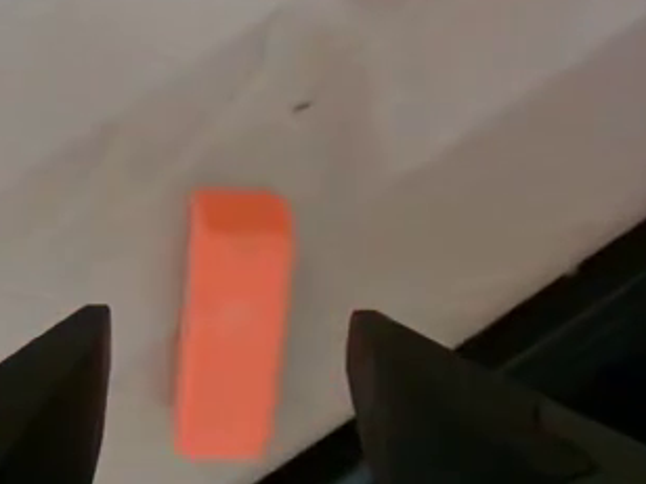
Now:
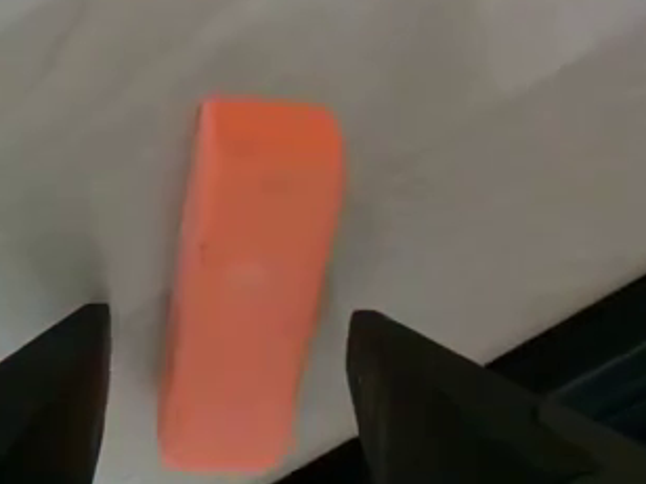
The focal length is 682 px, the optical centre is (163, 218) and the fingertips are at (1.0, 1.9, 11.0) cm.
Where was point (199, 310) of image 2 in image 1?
[194, 345]
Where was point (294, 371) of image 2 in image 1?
[273, 381]
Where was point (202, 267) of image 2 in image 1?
[194, 314]
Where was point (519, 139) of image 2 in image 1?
[416, 204]
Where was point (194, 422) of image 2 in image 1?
[197, 423]
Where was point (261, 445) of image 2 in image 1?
[252, 438]
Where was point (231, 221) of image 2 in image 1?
[213, 280]
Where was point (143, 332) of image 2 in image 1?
[156, 366]
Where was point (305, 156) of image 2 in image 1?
[261, 230]
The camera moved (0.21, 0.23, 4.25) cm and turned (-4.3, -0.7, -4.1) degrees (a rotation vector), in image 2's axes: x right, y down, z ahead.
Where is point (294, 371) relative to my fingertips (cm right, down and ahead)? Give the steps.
Same point in image 1: (273, 381)
Lens distortion: small
Without the rotation = (273, 381) rotated by (4.3, 0.7, 4.1) degrees = (270, 336)
Disparity in y = 336 - 371 = -35 px
Pixels from centre = 336 - 218 = 118 px
Depth = (focal length · move down - pixels from centre · move ahead) / disparity = (682 · 0.23 - 118 · 4.25) / (-35) = (156.86 - 501.5) / (-35) = -344.64 / (-35) = 9.8 cm
Right of the camera = (x - centre x) · depth / focal length = (294 - 163) · 9.8 / 682 = 1.9 cm
Down from the camera = (y - centre y) · depth / focal length = (371 - 218) · 9.8 / 682 = 2.2 cm
Offset = (right, down, depth) - fingertips = (1.9, 2.2, 9.8) - (1.0, 1.9, 11.0) = (0.9, 0.3, -1.2) cm
Between the fingers? yes
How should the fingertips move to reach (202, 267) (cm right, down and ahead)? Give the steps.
Same point in image 1: (194, 314)
Lens distortion: small
Without the rotation = (194, 314) rotated by (4.3, 0.7, 4.1) degrees = (197, 265)
Disparity in x = 197 - 202 = -5 px, too small to triangulate
Depth by eye ≈ 9.9 cm
Right of the camera = (x - centre x) · depth / focal length = (202 - 163) · 9.9 / 682 = 0.6 cm
Down from the camera = (y - centre y) · depth / focal length = (267 - 218) · 9.9 / 682 = 0.7 cm
Offset = (right, down, depth) - fingertips = (0.6, 0.7, 9.9) - (1.0, 1.9, 11.0) = (-0.4, -1.2, -1.1) cm
Between the fingers? maybe
